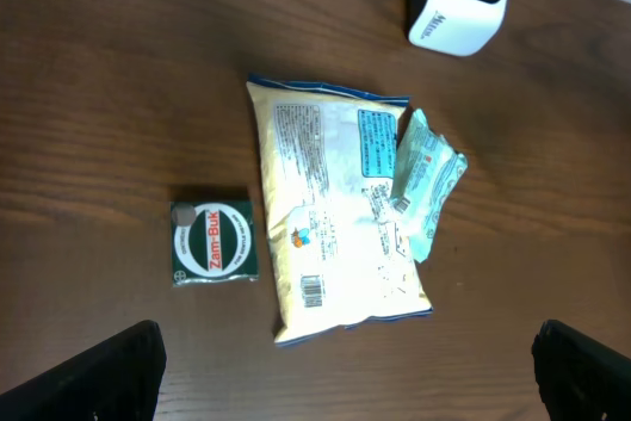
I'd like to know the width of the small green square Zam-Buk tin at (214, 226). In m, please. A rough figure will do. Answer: 0.06m
